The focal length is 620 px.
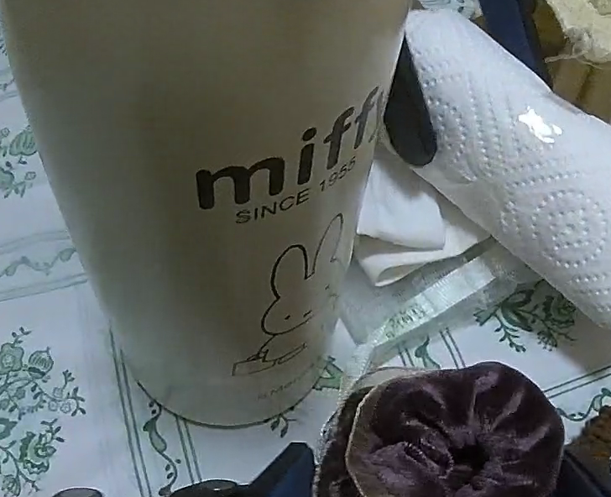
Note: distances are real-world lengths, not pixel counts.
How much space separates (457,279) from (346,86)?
4.76 inches

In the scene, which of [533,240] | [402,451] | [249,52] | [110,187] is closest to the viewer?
[249,52]

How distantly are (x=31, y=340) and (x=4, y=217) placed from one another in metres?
0.052

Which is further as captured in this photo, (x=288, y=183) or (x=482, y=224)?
(x=482, y=224)

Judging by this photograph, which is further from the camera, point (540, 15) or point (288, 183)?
point (540, 15)

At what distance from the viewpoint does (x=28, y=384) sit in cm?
17.6

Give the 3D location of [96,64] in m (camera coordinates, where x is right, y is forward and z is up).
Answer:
(-0.027, 0.075, 0.023)

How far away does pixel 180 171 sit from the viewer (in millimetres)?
88

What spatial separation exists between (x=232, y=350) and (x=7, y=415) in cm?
8.7

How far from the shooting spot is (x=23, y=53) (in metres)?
0.082

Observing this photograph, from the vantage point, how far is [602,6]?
17.5 centimetres

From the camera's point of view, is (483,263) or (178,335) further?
(483,263)

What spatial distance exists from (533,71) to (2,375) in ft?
0.634

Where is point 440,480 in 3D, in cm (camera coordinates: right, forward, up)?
(2.7, 12.2, -4.8)

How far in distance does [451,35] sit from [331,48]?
0.118 meters

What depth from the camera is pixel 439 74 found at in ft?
0.582

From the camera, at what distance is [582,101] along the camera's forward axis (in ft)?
0.619

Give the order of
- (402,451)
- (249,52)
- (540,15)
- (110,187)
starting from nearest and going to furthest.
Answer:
1. (249,52)
2. (110,187)
3. (402,451)
4. (540,15)

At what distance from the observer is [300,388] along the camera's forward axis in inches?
6.71

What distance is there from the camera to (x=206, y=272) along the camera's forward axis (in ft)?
0.356

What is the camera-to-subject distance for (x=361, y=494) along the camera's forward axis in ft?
0.378

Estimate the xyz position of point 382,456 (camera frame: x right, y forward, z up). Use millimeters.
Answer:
(15, 122, -42)

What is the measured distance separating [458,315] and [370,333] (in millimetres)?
29
